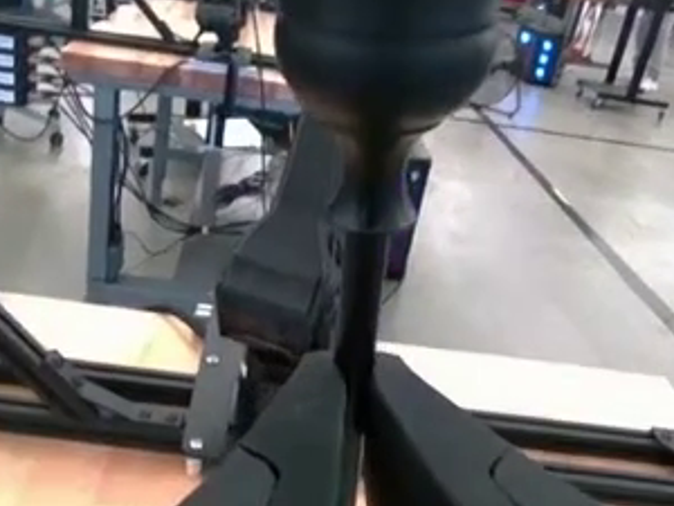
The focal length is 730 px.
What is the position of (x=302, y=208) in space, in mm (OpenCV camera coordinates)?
(-24, -30, 485)

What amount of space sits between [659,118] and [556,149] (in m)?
1.288

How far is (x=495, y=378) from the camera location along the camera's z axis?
27.14 inches

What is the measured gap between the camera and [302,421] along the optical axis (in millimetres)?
80

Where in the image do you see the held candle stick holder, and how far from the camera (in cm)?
(365, 43), 8.3 cm

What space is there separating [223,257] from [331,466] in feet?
7.771

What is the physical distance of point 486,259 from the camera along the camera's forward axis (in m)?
3.034

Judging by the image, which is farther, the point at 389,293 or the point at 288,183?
the point at 389,293

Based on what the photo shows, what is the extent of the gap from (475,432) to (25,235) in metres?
2.635

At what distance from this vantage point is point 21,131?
336.2 cm

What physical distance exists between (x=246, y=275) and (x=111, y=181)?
1.395m

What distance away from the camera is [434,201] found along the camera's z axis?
11.570ft

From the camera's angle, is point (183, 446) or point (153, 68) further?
point (153, 68)

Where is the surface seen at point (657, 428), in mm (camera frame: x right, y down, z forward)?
(269, 148, 629)

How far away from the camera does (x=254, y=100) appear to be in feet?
5.489

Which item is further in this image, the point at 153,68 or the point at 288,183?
the point at 153,68

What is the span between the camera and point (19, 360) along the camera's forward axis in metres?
0.485

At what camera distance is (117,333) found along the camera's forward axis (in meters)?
0.648
